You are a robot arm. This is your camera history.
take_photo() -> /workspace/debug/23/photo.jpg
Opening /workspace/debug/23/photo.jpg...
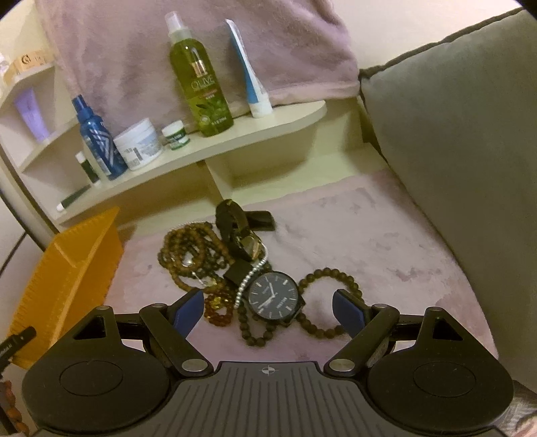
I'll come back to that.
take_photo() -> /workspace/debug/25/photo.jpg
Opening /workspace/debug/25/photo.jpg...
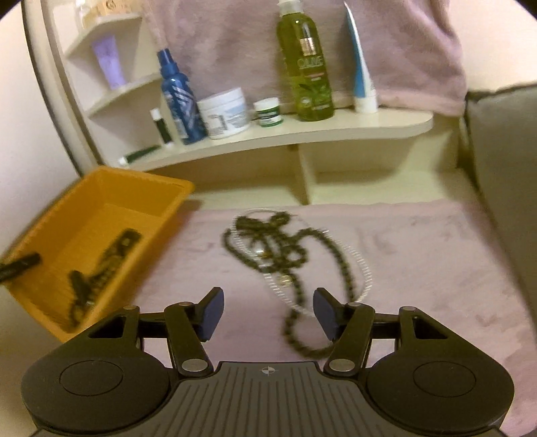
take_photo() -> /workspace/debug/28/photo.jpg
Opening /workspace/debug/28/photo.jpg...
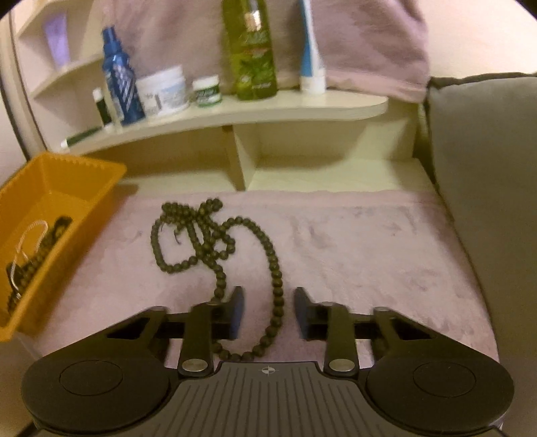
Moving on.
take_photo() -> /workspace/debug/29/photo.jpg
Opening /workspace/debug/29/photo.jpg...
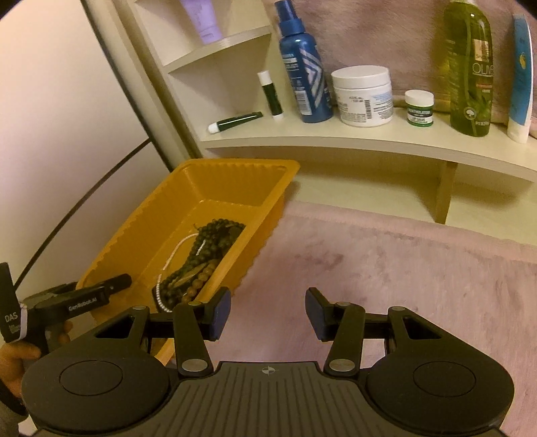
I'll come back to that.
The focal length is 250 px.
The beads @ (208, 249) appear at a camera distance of 0.294 m.
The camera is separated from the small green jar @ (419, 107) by 0.196 m.
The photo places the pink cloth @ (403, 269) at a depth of 0.219 m.
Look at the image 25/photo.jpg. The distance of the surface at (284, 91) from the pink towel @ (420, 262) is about 0.269 m.
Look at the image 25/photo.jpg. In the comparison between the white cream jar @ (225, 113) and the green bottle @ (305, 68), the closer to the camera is the green bottle.
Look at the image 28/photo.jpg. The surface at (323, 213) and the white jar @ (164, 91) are 0.232 m apart.
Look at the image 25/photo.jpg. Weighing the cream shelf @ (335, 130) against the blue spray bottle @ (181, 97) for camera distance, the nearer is the cream shelf.
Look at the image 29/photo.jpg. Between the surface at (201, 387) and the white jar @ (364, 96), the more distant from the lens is the white jar @ (364, 96).
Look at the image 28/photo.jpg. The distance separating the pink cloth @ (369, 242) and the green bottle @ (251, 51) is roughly 0.222 m.
